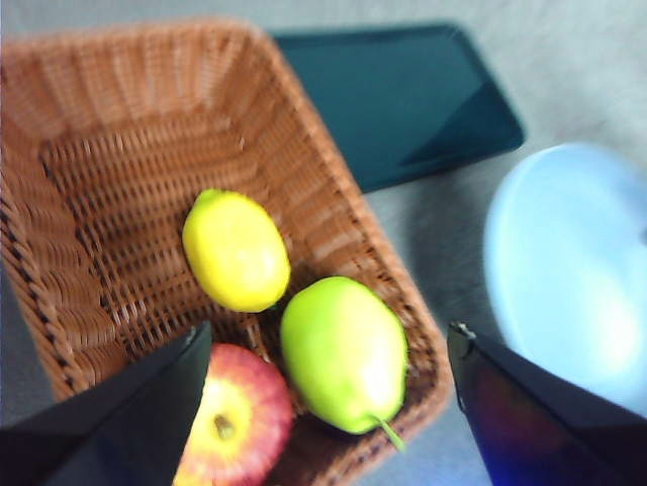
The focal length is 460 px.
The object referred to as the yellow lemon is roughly 0.078 m long.
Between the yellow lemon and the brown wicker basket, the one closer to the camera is the yellow lemon.
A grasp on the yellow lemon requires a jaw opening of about 0.055 m.
